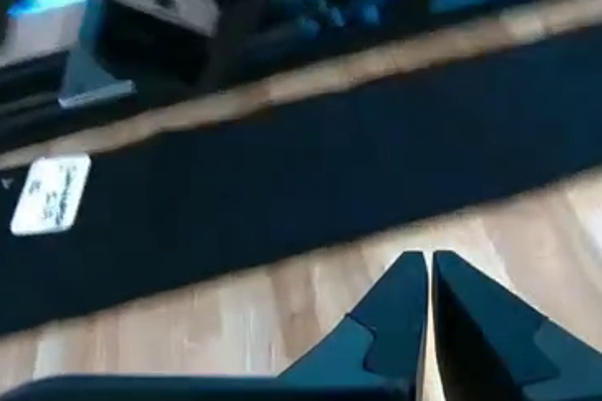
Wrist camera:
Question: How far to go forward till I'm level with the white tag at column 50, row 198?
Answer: 0.189 metres

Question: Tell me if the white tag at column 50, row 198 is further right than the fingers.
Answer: no

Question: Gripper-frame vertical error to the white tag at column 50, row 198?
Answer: down by 0.055 metres

